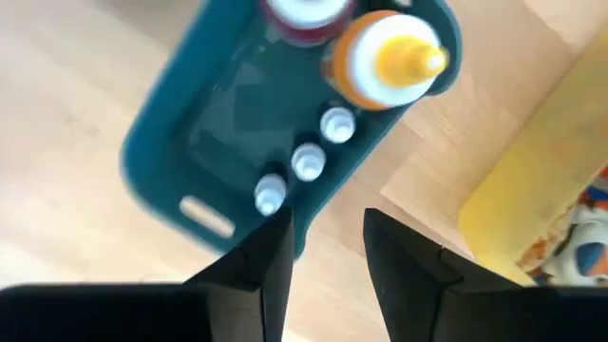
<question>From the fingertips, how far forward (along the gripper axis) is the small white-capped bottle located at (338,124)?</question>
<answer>About 5.9 cm</answer>
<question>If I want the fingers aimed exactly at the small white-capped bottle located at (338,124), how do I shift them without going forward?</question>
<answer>Right: 0.7 cm / up: 2.2 cm</answer>
